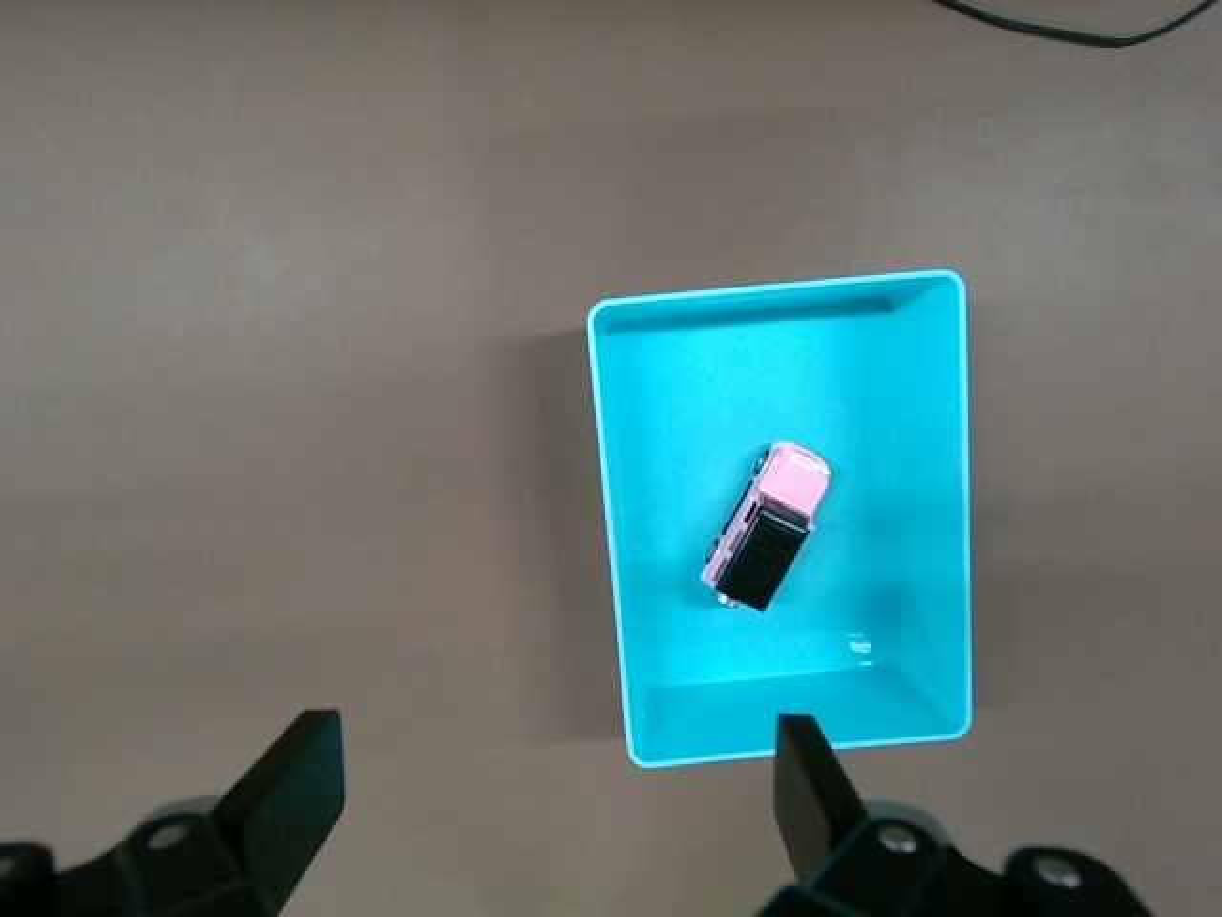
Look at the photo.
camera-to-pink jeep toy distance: 21.5 in
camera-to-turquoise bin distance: 22.6 in
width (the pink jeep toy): 2.1 in
